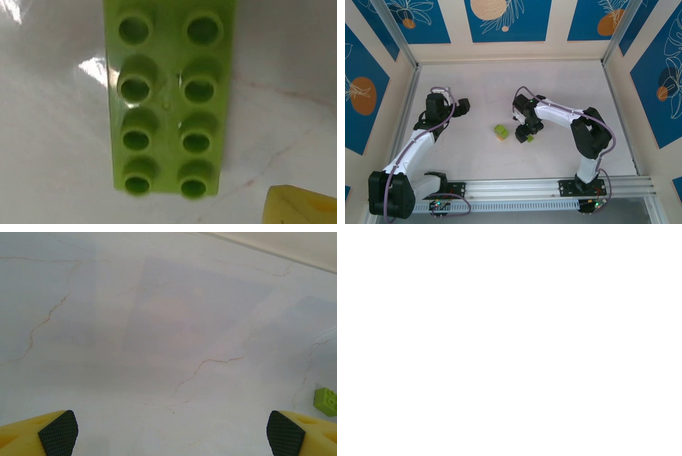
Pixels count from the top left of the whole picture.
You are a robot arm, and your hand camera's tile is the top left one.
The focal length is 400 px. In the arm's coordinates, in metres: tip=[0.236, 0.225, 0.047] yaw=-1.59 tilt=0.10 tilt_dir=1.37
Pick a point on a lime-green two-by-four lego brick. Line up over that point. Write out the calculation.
Lime-green two-by-four lego brick: at (171, 88)
Where the gripper would land: (128, 142)
Offset right in the image: about 0.012 m
Offset up in the image: about 0.016 m
Image right, in the arm's axes = (cos(yaw), sin(yaw)) = (cos(-1.59), sin(-1.59)) = (-0.019, -1.000)
Image up, in the arm's axes = (-sin(yaw), cos(yaw)) = (1.000, -0.019)
Move = offset right * image right + offset up * image up = 0.012 * (-0.019, -1.000) + 0.016 * (1.000, -0.019) = (0.016, -0.012) m
New position = tip + move = (0.236, 0.225) + (0.016, -0.012) = (0.252, 0.213) m
Length of the move = sqrt(0.016^2 + (-0.012)^2) = 0.02000 m
Already lined up (within 0.02 m)? 0.02000 >= 0.02, so no
